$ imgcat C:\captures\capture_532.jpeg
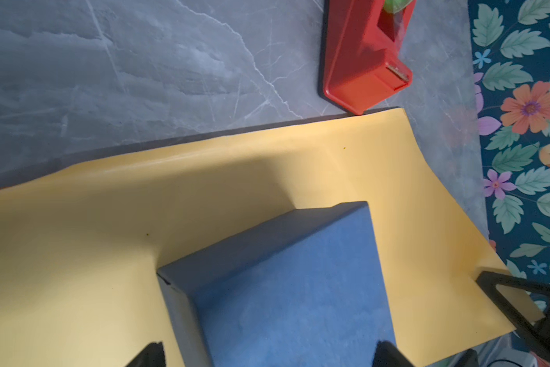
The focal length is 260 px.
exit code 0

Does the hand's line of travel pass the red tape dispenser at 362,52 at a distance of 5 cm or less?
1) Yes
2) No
2
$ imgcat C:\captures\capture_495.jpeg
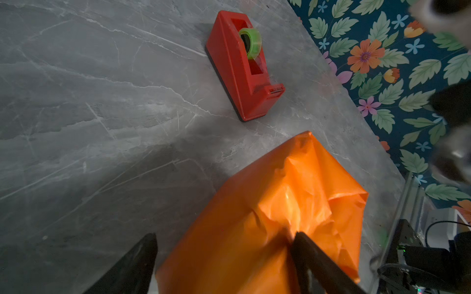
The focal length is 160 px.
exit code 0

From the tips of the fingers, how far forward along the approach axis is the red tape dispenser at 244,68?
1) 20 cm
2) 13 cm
1
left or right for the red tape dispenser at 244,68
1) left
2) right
2
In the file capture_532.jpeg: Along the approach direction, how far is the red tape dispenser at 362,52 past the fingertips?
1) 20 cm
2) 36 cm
1
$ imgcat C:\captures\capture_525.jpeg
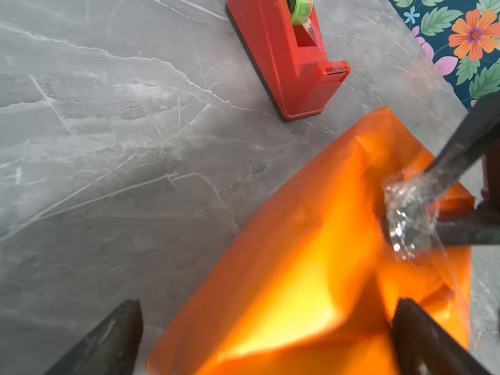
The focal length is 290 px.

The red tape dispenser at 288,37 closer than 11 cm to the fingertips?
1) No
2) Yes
1
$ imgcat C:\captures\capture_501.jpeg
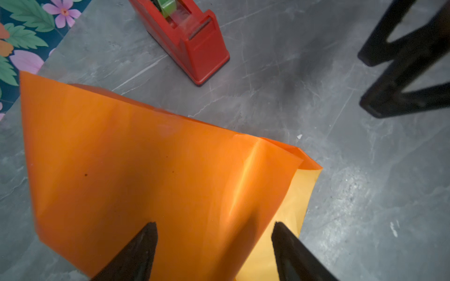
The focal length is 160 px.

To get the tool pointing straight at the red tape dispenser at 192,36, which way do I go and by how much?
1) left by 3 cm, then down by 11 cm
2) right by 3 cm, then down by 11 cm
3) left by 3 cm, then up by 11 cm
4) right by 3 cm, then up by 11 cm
3
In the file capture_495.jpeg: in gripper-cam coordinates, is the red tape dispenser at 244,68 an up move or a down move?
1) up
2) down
1
